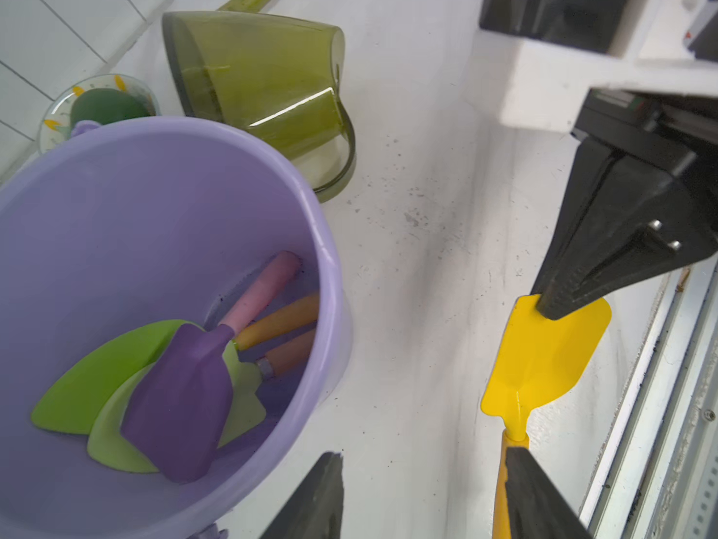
camera-to-bright-green trowel @ (92,379) distance:
23 cm
distance camera to the pale-green spade @ (244,404):
26 cm
the purple scoop @ (184,389) observed depth:
23 cm
the spot at (575,106)/the spot at (29,278) farther from lens:
the spot at (29,278)
